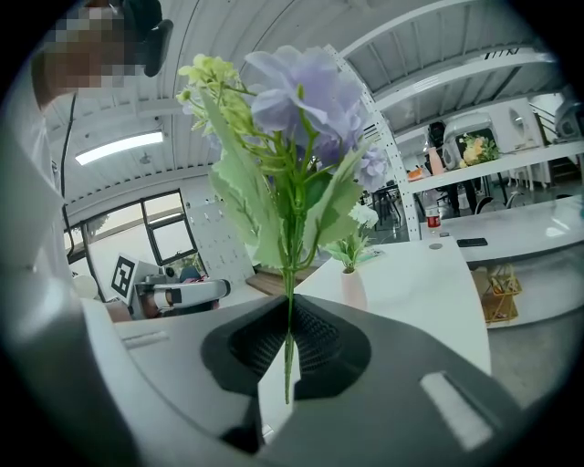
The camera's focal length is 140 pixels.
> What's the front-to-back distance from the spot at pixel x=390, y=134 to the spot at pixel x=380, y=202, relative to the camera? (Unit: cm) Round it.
193 centimetres
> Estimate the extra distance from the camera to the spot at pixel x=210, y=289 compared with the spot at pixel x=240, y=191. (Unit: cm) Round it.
7 centimetres
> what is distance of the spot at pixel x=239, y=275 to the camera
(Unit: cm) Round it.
277 centimetres
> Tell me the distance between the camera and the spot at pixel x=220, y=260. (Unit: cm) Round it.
259 centimetres
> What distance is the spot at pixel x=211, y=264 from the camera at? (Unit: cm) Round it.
249 centimetres
